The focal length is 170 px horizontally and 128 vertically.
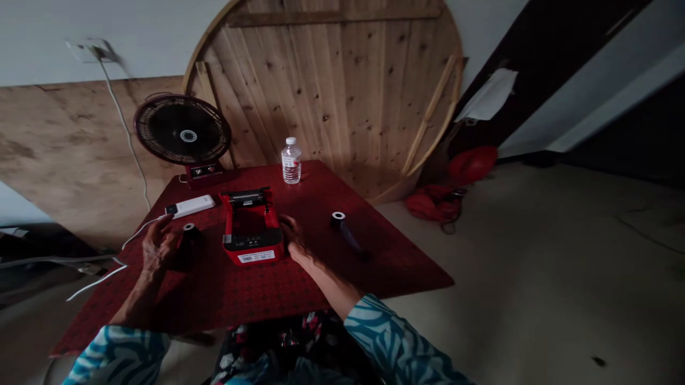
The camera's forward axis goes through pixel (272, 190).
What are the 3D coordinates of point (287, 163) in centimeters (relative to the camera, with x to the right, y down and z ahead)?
(5.2, -12.8, 60.4)

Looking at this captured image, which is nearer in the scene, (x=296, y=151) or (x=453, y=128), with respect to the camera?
(x=296, y=151)

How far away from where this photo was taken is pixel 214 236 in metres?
0.467

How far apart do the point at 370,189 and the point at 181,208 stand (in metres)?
1.316

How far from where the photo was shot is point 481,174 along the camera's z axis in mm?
1841

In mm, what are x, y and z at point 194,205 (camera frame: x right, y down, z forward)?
(-256, 64, 568)

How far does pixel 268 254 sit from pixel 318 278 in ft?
0.353

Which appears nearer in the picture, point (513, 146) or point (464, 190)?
point (464, 190)

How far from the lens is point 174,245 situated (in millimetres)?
348

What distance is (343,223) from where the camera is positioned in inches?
17.11

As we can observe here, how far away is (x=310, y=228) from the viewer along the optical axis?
457 mm

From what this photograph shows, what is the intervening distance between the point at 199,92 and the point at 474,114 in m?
1.861

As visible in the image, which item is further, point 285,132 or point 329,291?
point 285,132

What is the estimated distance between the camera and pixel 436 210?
1.291 meters

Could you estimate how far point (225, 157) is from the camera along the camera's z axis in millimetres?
926

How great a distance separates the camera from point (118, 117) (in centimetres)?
69.9

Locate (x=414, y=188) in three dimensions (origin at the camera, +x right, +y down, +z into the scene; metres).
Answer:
(1.242, -0.028, 1.505)

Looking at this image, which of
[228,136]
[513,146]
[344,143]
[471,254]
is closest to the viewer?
[228,136]

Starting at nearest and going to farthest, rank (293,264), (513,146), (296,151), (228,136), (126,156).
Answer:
(293,264) → (296,151) → (228,136) → (126,156) → (513,146)

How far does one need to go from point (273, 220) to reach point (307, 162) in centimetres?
53.9

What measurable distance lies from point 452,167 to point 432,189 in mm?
680

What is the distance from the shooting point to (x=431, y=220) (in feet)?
4.338

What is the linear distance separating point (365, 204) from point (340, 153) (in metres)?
0.633
